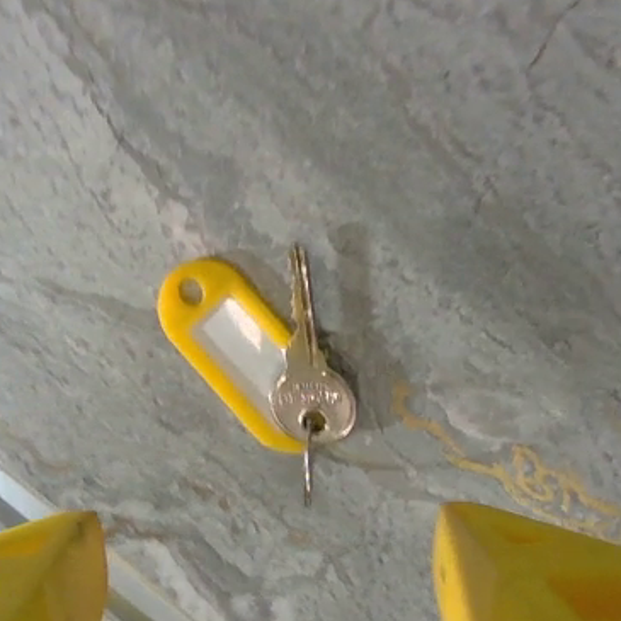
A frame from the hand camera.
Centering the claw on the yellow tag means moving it 8mm left and 2mm up.
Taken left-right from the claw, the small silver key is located 10mm right.
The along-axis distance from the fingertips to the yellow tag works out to 56mm.
